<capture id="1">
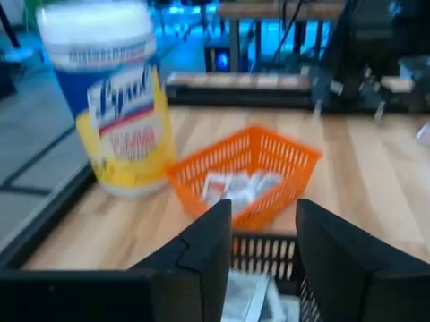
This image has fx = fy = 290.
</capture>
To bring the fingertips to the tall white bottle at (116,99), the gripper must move 0.138 m to the left, 0.016 m up and 0.208 m forward.
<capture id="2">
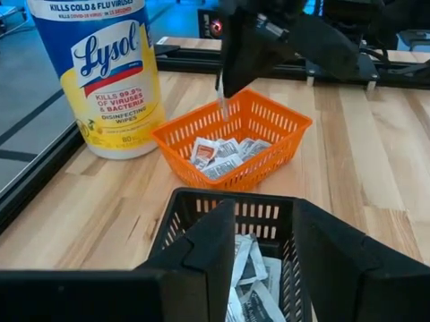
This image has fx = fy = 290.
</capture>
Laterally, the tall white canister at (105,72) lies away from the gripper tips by 0.149 m to the left.
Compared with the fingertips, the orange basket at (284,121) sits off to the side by 0.046 m to the right.
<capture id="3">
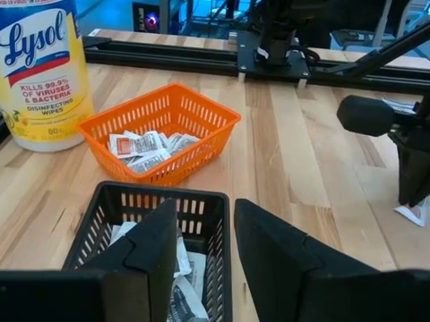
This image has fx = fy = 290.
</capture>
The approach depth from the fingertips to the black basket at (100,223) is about 0.120 m.
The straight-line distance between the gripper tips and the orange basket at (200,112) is 0.281 m.
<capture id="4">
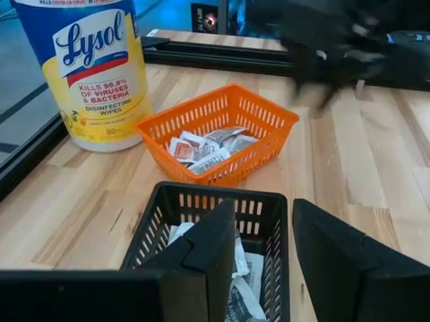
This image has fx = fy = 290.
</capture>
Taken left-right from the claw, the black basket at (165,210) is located 0.077 m to the left.
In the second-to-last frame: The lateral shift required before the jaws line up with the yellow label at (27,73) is 0.168 m to the left.
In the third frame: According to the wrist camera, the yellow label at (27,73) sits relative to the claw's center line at 0.042 m up.
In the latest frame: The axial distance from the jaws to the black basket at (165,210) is 0.137 m.
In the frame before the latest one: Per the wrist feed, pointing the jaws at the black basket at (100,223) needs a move down.
